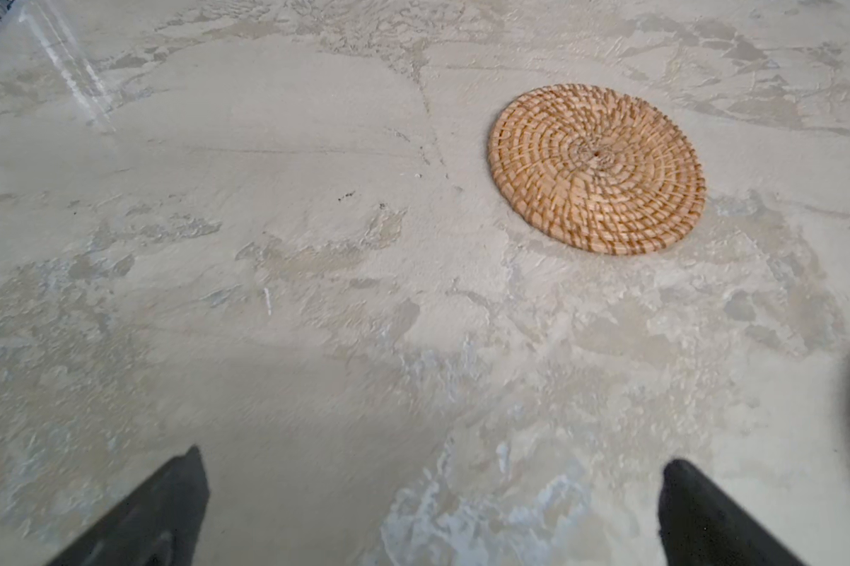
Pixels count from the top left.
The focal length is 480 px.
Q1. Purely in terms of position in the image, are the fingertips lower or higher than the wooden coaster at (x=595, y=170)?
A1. lower

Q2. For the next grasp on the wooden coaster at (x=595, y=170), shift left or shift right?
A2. right

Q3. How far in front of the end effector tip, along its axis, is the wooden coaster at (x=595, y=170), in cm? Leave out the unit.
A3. 15.8

